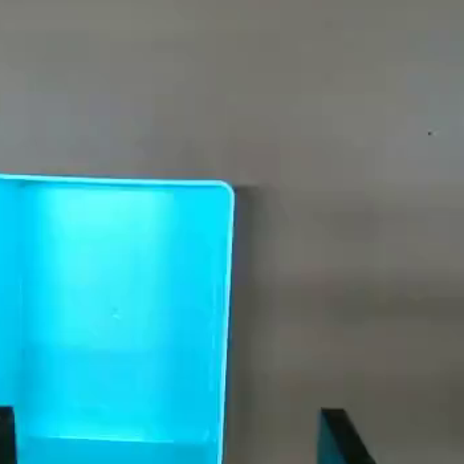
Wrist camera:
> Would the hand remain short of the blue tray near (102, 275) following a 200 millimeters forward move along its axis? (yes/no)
yes
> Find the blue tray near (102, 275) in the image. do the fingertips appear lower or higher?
lower
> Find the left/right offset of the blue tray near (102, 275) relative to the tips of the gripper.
left: 10.4 centimeters
